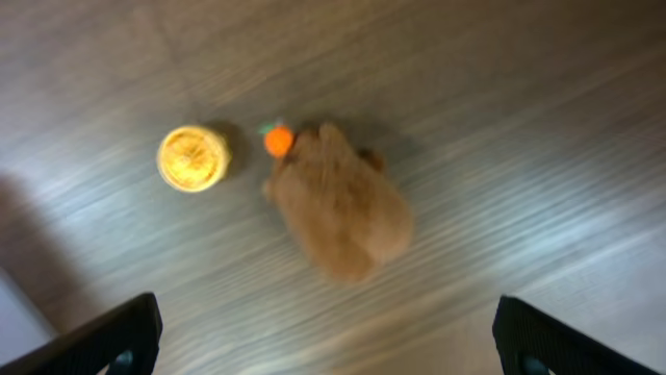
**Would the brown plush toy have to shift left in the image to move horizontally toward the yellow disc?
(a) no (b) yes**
b

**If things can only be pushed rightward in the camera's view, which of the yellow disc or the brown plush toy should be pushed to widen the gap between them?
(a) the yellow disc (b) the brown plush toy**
b

